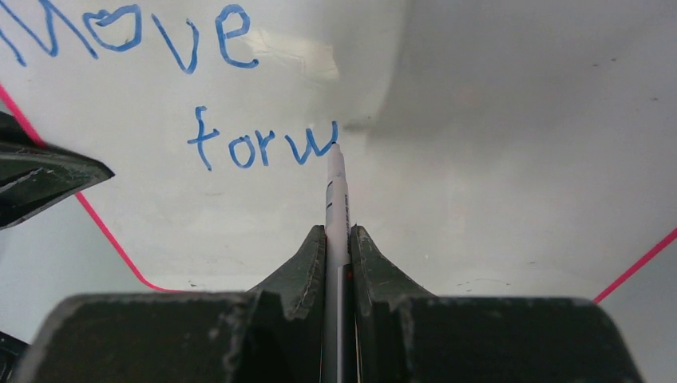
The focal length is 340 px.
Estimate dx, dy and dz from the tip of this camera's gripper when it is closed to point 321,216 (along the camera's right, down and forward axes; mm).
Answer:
(-14, 0, 99)

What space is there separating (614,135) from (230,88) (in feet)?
0.681

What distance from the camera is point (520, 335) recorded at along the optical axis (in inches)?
1.23

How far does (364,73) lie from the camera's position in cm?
17.0

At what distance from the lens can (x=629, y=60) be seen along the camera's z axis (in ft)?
0.508

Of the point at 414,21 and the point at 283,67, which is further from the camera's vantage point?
the point at 283,67

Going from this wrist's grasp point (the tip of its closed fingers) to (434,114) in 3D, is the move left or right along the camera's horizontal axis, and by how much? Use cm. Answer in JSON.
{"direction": "right", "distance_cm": 5.0}

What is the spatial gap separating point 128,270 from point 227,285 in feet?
0.346

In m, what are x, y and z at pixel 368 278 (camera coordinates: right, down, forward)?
(0.007, 0.022, 0.088)

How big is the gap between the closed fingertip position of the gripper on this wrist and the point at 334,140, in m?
0.070

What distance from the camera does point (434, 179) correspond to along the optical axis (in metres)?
0.216

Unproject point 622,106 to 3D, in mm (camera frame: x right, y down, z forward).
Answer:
(142, -44, 171)

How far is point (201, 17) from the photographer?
0.158 meters

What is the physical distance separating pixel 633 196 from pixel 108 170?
0.342 meters

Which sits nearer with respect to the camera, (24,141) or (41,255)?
(24,141)

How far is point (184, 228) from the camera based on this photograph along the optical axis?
0.273 m

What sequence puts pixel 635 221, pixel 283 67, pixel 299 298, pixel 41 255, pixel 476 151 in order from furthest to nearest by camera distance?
1. pixel 41 255
2. pixel 635 221
3. pixel 476 151
4. pixel 283 67
5. pixel 299 298

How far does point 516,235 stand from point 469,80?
0.133 m

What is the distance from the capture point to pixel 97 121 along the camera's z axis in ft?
0.671

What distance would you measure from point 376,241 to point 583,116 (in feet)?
0.501

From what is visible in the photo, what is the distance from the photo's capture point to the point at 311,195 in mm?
234

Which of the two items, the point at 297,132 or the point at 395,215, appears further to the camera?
the point at 395,215

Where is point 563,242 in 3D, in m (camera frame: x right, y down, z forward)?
(0.161, 0.036, 0.248)

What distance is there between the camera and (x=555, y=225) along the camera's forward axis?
0.236 meters

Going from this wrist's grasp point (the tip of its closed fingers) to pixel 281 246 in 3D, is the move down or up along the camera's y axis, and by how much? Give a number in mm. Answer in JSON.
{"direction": "down", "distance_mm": 26}

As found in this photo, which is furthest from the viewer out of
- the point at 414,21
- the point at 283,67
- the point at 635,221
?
the point at 635,221

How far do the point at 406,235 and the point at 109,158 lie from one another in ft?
0.694
